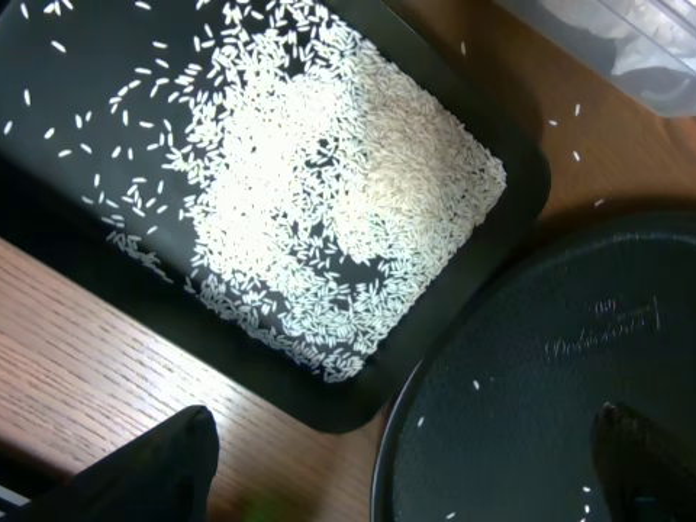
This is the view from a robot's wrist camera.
The approach depth from the fingertips to the shallow black tray located at 26,60 is about 17cm.
The lateral correction needed for the shallow black tray located at 26,60 is to the left.
In the tool frame, the up-or-down offset from the tool line to the shallow black tray located at 26,60 is 6cm up.
